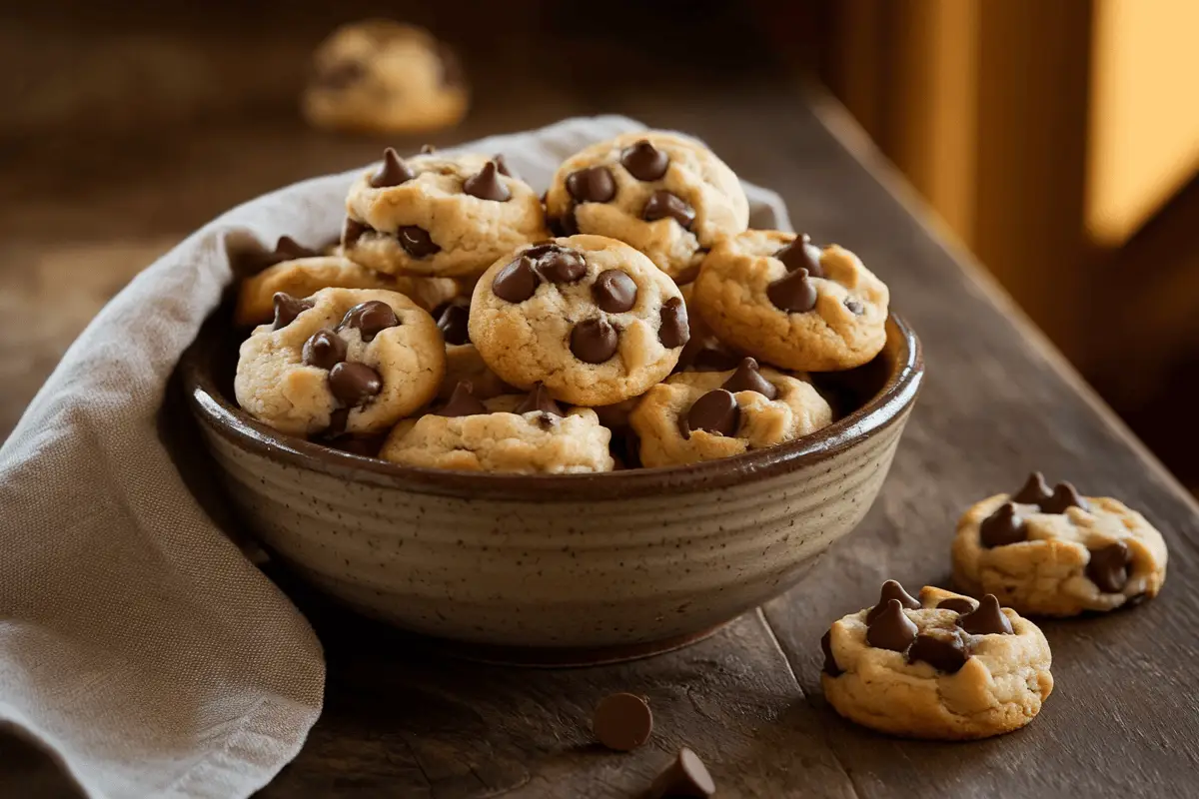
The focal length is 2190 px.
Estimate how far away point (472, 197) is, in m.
0.519
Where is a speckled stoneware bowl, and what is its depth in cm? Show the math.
Pixel: (552, 522)
Opposite edges: (246, 522), (869, 504)
Size in the image = √((869 - 246)² + (522 - 504)²) = 623 px
Real size ≈ 13.6 cm
Distance = focal length · real size / size in the image = 2190 · 13.6 / 623 = 47.8 cm
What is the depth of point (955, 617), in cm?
49.3
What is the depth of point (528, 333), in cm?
48.8
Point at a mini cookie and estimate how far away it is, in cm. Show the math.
Pixel: (935, 666)
Opposite edges: (825, 659), (1050, 676)
Size in the image = √((1050 - 825)² + (676 - 659)²) = 226 px
Real size ≈ 5.0 cm
Distance = focal length · real size / size in the image = 2190 · 5.0 / 226 = 48.5 cm
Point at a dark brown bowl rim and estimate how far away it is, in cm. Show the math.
Pixel: (564, 486)
Opposite edges: (210, 426), (911, 402)
Size in the image = √((911 - 210)² + (426 - 402)²) = 701 px
Real size ≈ 15.1 cm
Distance = focal length · real size / size in the image = 2190 · 15.1 / 701 = 47.2 cm
